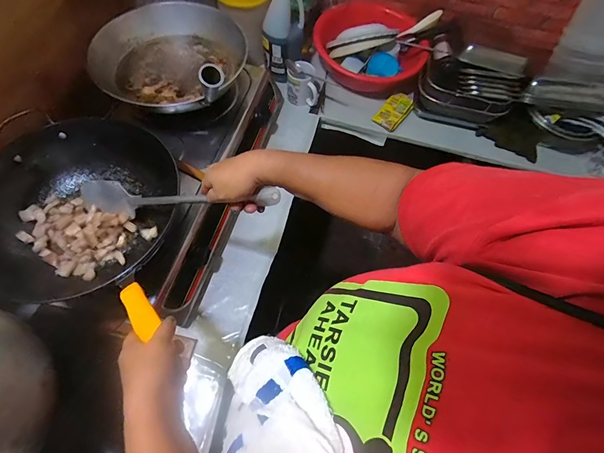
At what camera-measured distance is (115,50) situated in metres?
0.815

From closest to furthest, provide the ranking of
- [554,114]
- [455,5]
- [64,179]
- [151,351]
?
[151,351] < [64,179] < [554,114] < [455,5]

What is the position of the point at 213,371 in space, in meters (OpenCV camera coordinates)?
(-0.180, 0.294, 0.654)

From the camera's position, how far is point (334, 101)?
103.2 centimetres

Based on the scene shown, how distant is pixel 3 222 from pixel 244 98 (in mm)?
602

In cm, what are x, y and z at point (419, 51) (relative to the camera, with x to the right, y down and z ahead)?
(36.8, -54.9, 101.3)

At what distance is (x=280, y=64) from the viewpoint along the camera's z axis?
96.3 centimetres

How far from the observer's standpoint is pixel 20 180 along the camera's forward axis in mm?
635

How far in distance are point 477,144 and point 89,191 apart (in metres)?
1.027

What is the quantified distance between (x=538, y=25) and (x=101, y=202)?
4.861 ft

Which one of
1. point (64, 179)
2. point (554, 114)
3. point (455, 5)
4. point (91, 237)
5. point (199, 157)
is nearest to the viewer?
point (91, 237)

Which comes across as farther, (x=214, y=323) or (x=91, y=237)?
(x=214, y=323)

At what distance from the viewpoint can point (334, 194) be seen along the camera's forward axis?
393mm

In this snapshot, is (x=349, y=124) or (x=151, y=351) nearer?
(x=151, y=351)

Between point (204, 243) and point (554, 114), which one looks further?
point (554, 114)

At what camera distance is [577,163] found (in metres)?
0.967

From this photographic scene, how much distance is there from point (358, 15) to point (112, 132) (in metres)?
0.882

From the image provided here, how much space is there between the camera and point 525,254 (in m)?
0.196

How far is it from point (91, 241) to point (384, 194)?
545mm

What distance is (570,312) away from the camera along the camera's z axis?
0.162m

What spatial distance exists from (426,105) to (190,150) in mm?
681

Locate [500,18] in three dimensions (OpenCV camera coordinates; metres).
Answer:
(0.683, -0.715, 1.109)

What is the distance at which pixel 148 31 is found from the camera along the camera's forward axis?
841mm
